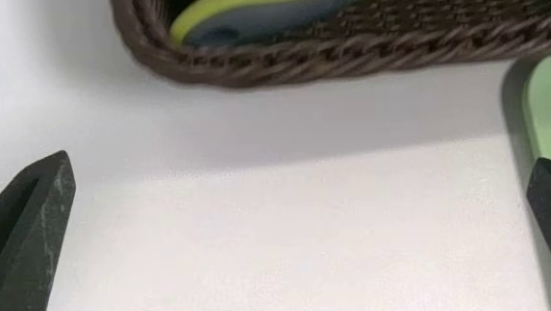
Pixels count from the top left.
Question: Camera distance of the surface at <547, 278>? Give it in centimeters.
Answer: 34.8 centimeters

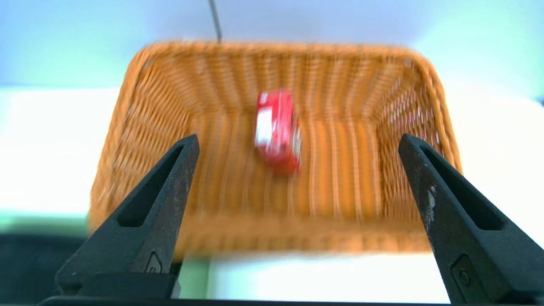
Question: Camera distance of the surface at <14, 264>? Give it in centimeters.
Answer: 27.2 centimeters

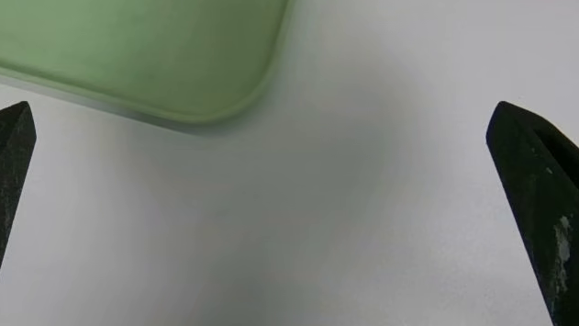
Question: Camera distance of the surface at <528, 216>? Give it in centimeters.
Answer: 10.9 centimeters

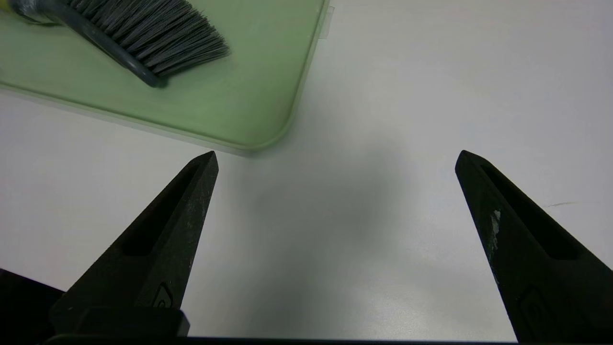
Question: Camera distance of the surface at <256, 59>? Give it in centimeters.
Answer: 25.6 centimeters

